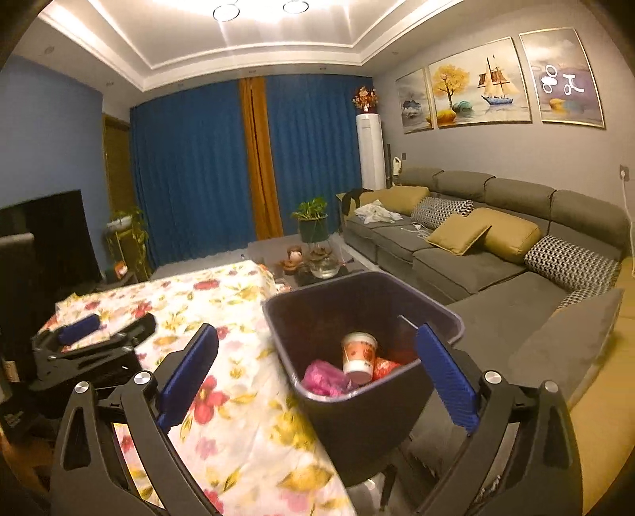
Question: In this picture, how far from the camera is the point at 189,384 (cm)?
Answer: 8

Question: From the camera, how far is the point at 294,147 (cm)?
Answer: 311

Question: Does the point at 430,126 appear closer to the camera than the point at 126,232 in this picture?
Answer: no

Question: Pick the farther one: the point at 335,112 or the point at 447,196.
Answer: point at 335,112

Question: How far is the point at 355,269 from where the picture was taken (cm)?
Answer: 134

